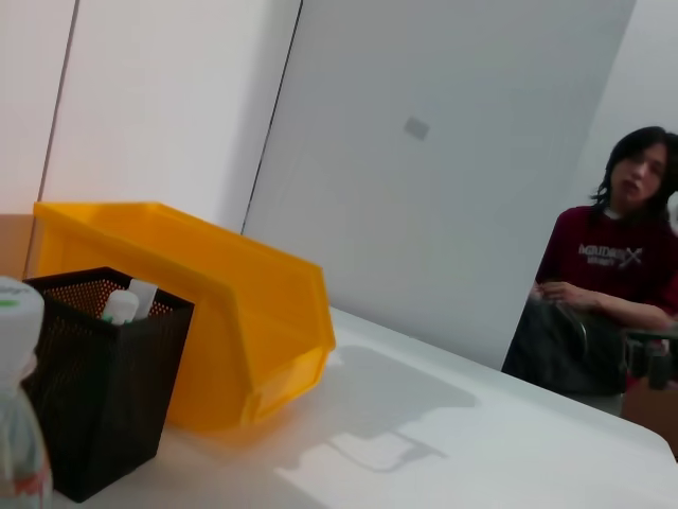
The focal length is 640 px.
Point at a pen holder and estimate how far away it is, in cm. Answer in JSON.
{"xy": [100, 387], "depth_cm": 34.5}
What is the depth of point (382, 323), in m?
0.85
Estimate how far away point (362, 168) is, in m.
0.83
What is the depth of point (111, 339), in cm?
33.9
